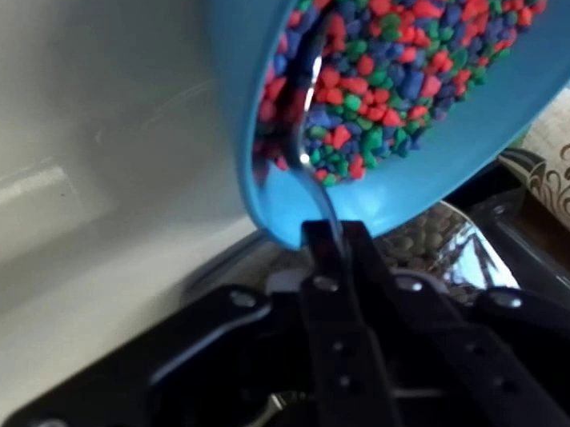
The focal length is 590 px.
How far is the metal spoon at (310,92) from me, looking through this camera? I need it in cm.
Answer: 17.3
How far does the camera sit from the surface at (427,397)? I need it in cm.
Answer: 9.9
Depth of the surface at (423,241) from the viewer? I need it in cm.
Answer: 27.9
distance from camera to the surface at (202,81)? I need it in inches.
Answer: 8.3
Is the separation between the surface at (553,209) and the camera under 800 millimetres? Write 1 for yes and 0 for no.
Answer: 1
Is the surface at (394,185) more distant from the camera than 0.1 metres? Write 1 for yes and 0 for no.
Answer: 1
